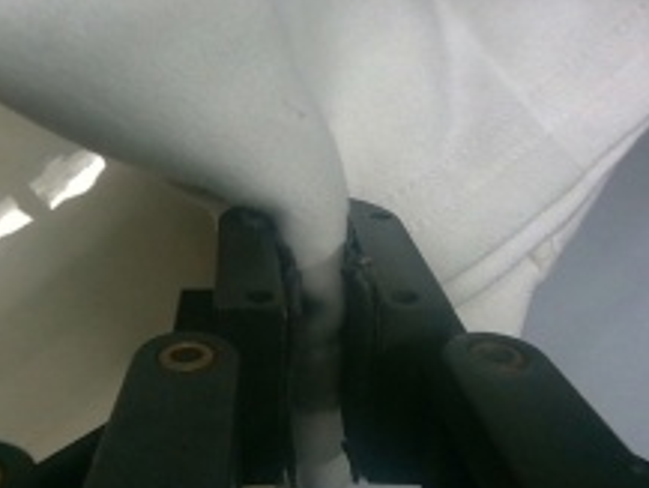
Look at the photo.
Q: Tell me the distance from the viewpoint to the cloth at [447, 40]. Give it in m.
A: 0.103 m.
